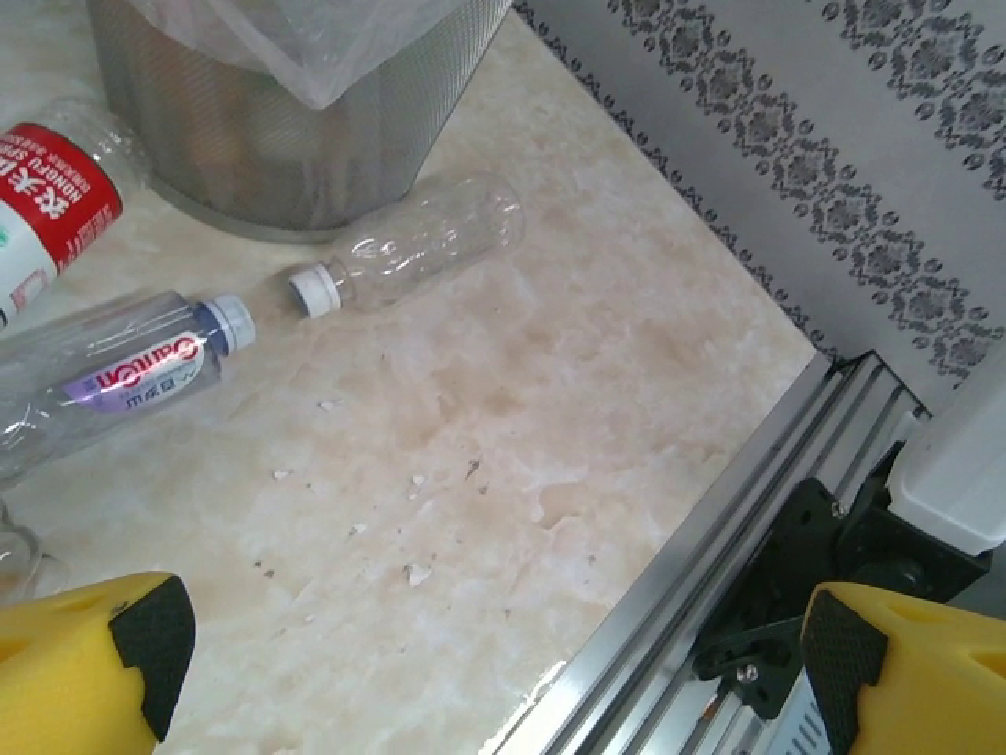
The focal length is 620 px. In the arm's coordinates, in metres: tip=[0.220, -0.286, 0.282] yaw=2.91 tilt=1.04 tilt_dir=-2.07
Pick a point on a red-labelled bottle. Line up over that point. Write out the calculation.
Red-labelled bottle: at (54, 197)
Where the gripper would land: (268, 696)
Error right in the image ≈ -0.154 m
Error up in the image ≈ 0.218 m
Image right, in the arm's axes = (cos(yaw), sin(yaw)) = (cos(2.91), sin(2.91)) = (-0.973, 0.230)
Image up, in the arm's axes = (-sin(yaw), cos(yaw)) = (-0.230, -0.973)
Move = error right · image right + error up · image up = -0.154 · (-0.973, 0.230) + 0.218 · (-0.230, -0.973) = (0.100, -0.248) m
Goal = tip + move = (0.220, -0.286) + (0.100, -0.248) = (0.320, -0.534) m
Length of the move = √(0.100² + (-0.248)²) = 0.267 m
Lined up already (within 0.02 m)? 0.267 ≥ 0.02, so no
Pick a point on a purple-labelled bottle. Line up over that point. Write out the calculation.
Purple-labelled bottle: at (128, 379)
Where the gripper would land: (268, 696)
Error right in the image ≈ -0.095 m
Error up in the image ≈ 0.130 m
Image right, in the arm's axes = (cos(yaw), sin(yaw)) = (cos(2.91), sin(2.91)) = (-0.973, 0.230)
Image up, in the arm's axes = (-sin(yaw), cos(yaw)) = (-0.230, -0.973)
Move = error right · image right + error up · image up = -0.095 · (-0.973, 0.230) + 0.130 · (-0.230, -0.973) = (0.063, -0.148) m
Goal = tip + move = (0.220, -0.286) + (0.063, -0.148) = (0.283, -0.434) m
Length of the move = √(0.063² + (-0.148)²) = 0.161 m
Lined up already (within 0.02 m)? 0.161 ≥ 0.02, so no
